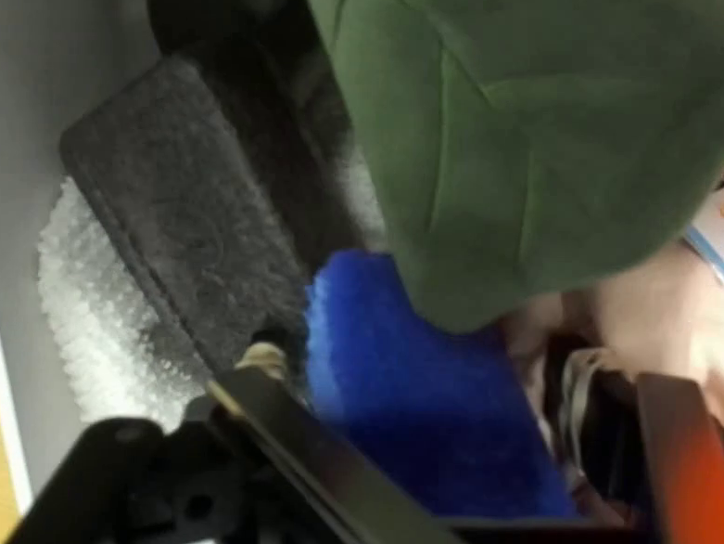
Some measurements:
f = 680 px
- Which is at a greater distance from the camera, the dark grey block at [197, 196] or pixel [583, 67]?
- Depth comparison of the dark grey block at [197, 196] and pixel [583, 67]: the farther is the dark grey block at [197, 196].
- How far apart, point to point, are the dark grey block at [197, 196] and pixel [137, 491]?
- The distance from the dark grey block at [197, 196] to pixel [137, 491] is 0.07 m.
- What distance separates pixel [480, 53] from pixel [508, 254]?
- A straight line from pixel [480, 53] to pixel [508, 254] would be 0.03 m long.
- Which one is closer up, pixel [508, 254] or pixel [576, 480]?
- In the comparison between pixel [508, 254] and pixel [576, 480], the closer to the camera is pixel [508, 254].
- Compute the depth of pixel [480, 53] in camera coordinates.
- The camera is separated from pixel [480, 53] by 0.09 m.
- distance pixel [280, 423] and pixel [576, 480]
- Pixel [280, 423] and pixel [576, 480] are 0.07 m apart.
- From the camera, how far is pixel [415, 279]?
- Pixel [415, 279] lies at roughly 0.11 m from the camera.
- From the camera, how far is pixel [280, 423]?
- Pixel [280, 423] lies at roughly 0.11 m from the camera.
